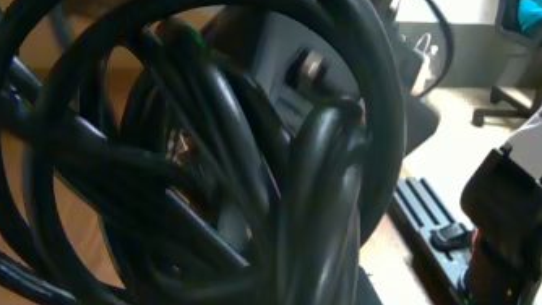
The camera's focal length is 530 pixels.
the spot at pixel column 533, row 276 depth from viewpoint	41.5 cm
the spot at pixel column 158, row 75 depth	10.6 cm
nearest pick (the spot at pixel column 378, row 286, the spot at pixel column 451, row 130)	the spot at pixel column 378, row 286
farther object (the spot at pixel column 435, row 153 | the spot at pixel column 36, row 179)	the spot at pixel column 435, row 153
the spot at pixel column 36, row 179 distance from the spot at pixel column 451, row 130	279.9 cm
camera depth of the spot at pixel column 492, row 257	44.3 cm
